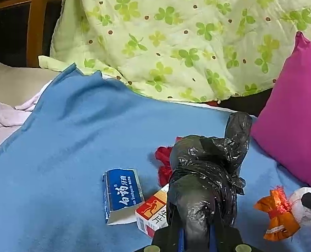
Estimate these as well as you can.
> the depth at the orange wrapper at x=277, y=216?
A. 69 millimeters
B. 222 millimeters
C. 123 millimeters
B
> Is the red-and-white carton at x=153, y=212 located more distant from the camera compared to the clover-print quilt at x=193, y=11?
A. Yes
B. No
B
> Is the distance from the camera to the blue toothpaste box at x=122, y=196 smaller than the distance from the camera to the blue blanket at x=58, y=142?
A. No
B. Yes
B
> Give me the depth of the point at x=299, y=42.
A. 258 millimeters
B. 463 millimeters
B
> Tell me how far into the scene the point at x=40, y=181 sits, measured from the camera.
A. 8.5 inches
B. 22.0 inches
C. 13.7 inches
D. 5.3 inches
C
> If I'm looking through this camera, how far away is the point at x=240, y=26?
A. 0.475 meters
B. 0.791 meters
B
